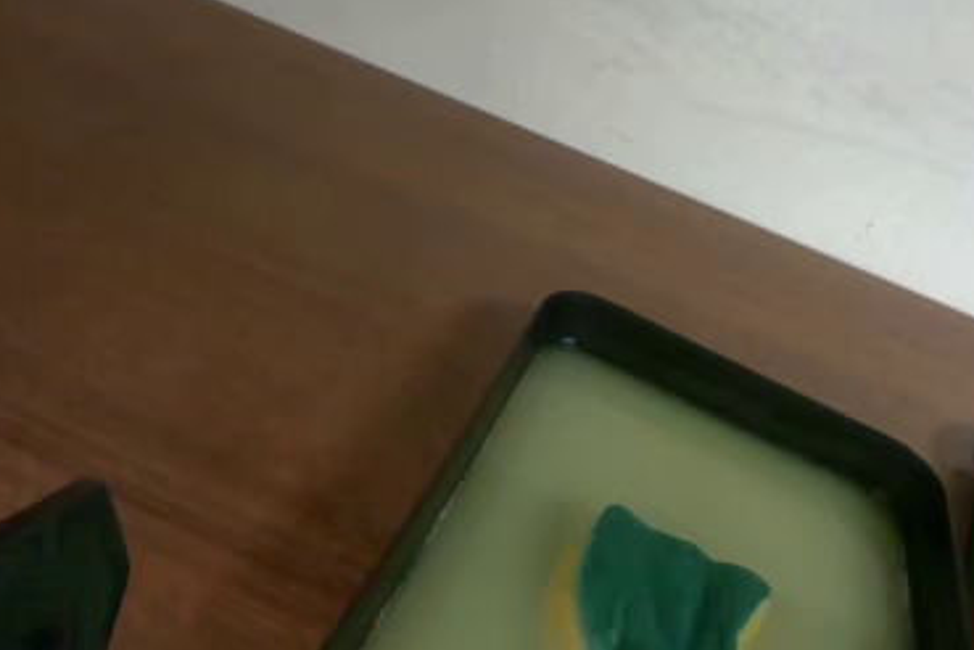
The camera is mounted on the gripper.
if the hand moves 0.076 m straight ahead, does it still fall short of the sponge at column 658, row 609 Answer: Yes
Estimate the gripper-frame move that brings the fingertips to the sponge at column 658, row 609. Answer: Right: 0.037 m, then down: 0.179 m, then forward: 0.135 m
